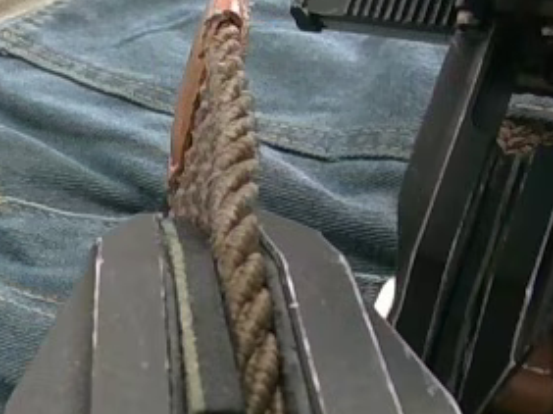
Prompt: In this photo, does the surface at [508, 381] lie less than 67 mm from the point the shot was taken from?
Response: Nope.

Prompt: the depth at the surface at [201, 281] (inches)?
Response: 2.8

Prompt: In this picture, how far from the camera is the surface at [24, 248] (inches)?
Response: 8.7

